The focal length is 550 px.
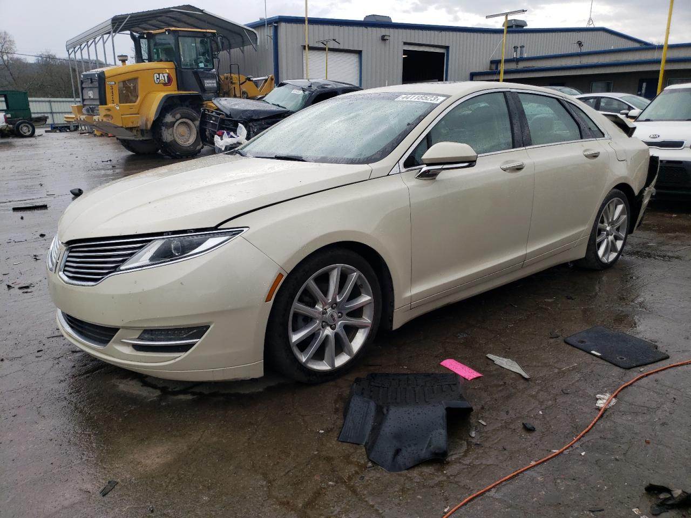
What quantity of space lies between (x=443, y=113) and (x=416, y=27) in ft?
92.7

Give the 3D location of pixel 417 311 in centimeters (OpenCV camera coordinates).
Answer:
(45, 32, 341)

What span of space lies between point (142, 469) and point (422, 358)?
1.71 meters

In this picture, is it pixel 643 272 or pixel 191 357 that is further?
pixel 643 272

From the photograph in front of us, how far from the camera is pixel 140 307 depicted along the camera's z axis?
8.40 feet

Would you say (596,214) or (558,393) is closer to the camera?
(558,393)

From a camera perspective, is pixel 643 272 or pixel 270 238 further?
pixel 643 272

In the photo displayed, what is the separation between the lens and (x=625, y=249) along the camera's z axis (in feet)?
19.0

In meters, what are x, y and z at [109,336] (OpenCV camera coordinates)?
(-1.18, 0.39, 2.74)

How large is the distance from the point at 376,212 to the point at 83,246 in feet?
5.06

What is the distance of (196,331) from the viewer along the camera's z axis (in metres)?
2.62

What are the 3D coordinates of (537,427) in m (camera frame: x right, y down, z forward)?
(0.93, 0.82, 2.65)

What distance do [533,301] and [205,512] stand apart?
3.04 metres

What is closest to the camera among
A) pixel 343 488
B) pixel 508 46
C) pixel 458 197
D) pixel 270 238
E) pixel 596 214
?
pixel 343 488

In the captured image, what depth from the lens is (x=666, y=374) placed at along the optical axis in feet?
10.3

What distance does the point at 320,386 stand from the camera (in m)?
3.05

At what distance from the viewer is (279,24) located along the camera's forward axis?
81.7 feet

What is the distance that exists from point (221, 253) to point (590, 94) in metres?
14.8

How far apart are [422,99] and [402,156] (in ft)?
2.11

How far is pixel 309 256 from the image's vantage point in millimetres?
2832

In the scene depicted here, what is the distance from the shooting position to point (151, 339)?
2.64 m

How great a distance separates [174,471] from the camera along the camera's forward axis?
7.84ft

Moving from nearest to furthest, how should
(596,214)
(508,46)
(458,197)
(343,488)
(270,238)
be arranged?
(343,488) → (270,238) → (458,197) → (596,214) → (508,46)
